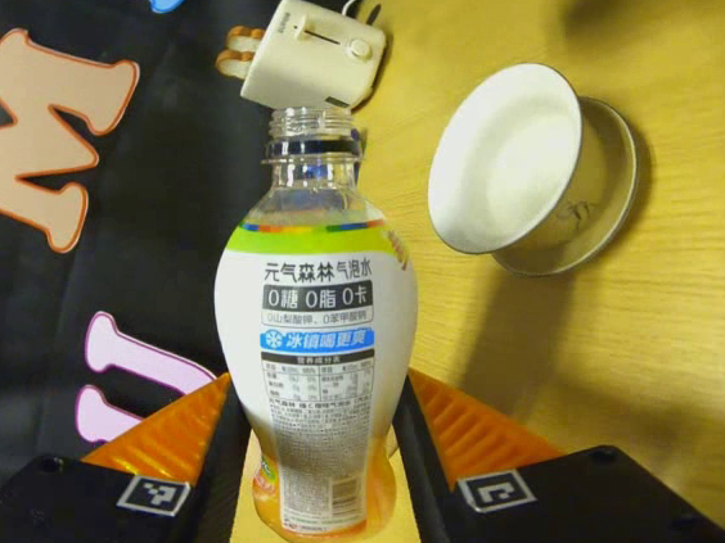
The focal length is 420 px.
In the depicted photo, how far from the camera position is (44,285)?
513 millimetres

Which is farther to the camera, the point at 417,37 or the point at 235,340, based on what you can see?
the point at 417,37

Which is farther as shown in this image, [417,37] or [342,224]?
[417,37]

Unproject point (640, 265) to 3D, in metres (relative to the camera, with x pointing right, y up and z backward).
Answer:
(0.103, -0.002, -0.127)

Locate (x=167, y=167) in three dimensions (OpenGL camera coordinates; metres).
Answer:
(-0.314, 0.184, -0.589)

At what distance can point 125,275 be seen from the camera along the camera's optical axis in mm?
573

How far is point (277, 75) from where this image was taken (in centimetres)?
41.7

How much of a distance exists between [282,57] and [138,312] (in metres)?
0.485

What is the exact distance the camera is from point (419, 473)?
3.60 inches

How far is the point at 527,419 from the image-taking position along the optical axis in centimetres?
15.6

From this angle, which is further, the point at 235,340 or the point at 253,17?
the point at 253,17

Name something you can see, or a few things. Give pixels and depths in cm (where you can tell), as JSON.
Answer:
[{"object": "water bottle", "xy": [316, 327]}, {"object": "teacup", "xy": [508, 167]}, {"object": "saucer", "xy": [616, 179], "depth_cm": 13.0}]

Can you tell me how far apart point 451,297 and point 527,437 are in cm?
13.4

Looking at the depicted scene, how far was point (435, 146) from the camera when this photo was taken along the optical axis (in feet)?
1.017

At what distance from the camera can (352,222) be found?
103mm

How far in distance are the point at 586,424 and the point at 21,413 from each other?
30.94 inches

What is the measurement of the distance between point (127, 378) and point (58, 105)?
1.742 ft

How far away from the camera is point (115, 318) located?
1.864 ft
